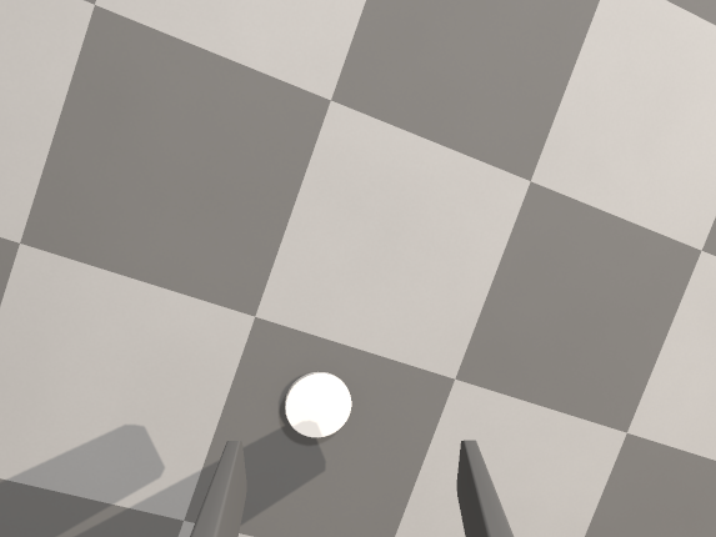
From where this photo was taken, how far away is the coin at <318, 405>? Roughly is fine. 6 inches from the camera.
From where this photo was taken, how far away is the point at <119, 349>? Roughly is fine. 6 inches from the camera.
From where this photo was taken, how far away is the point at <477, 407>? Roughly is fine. 7 inches from the camera.
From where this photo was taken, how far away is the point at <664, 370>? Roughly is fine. 7 inches from the camera.
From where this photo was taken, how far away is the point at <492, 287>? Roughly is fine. 7 inches from the camera.
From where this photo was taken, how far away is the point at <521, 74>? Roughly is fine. 6 inches from the camera.
